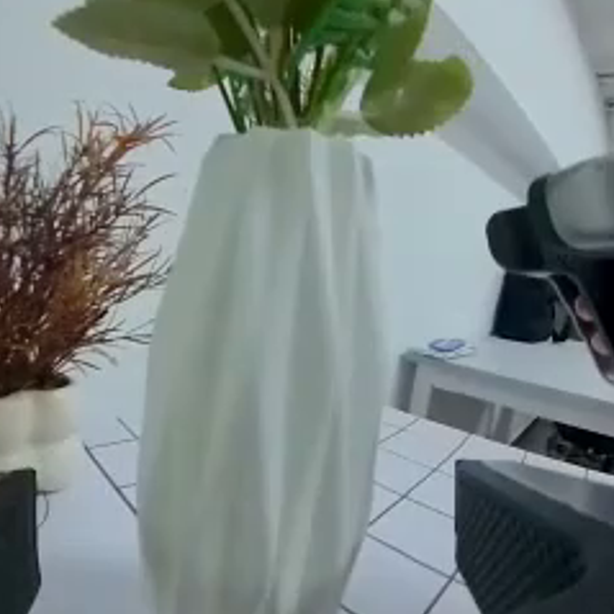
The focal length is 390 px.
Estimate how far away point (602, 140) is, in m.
2.70
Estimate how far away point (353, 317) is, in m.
0.09
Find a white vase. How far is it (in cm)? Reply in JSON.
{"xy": [265, 353], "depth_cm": 8.1}
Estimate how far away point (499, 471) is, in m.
0.07
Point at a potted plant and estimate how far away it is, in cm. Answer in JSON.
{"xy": [3, 253], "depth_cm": 20.4}
